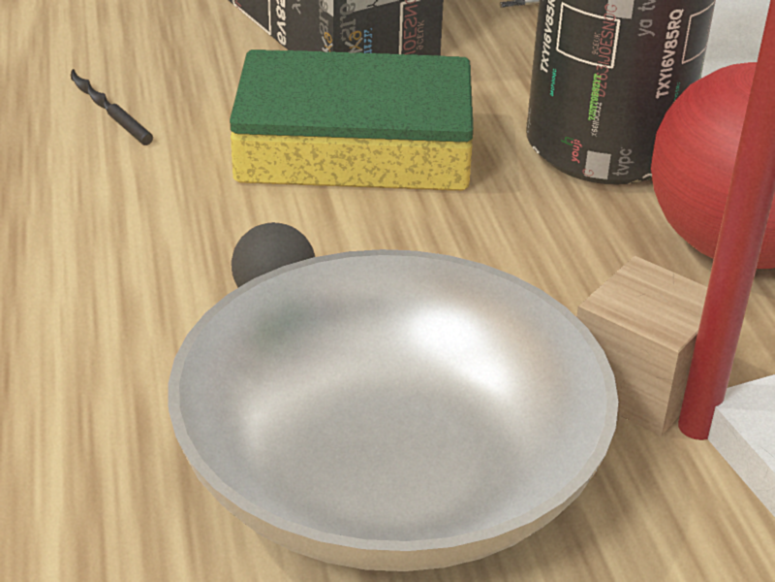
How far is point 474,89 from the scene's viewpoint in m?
0.551

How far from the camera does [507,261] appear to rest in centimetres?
45.3

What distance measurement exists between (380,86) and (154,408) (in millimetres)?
168

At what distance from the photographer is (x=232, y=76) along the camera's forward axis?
1.823ft

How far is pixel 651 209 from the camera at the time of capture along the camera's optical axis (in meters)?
0.482

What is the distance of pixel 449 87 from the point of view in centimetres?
49.4

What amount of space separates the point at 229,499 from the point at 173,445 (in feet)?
0.214

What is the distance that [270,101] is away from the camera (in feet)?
1.584

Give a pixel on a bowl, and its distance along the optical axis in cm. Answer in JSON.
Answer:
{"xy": [392, 407], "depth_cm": 38.6}

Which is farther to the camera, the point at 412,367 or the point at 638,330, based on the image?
the point at 412,367

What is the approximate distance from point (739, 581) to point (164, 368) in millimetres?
182

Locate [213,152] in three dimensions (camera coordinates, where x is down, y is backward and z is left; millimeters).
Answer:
(-54, -506, 68)

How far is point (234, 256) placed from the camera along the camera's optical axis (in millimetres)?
418

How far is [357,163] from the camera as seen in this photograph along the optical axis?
48.0cm

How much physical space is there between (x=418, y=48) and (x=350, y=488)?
25.9 centimetres

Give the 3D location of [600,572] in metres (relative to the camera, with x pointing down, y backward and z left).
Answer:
(0.074, -0.343, -0.056)

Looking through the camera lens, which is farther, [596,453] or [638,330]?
[638,330]

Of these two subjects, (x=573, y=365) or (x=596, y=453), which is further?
(x=573, y=365)

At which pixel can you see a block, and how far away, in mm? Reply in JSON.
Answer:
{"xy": [646, 338], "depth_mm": 369}
